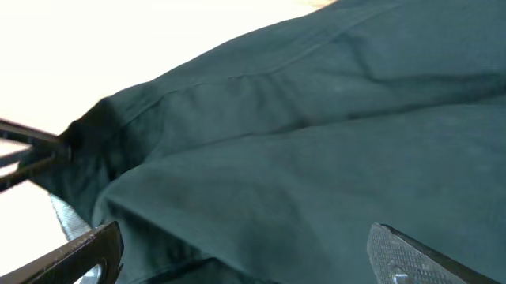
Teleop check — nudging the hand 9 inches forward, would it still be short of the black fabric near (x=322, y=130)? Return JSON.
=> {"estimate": false}
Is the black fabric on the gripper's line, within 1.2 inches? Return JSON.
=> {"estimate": false}
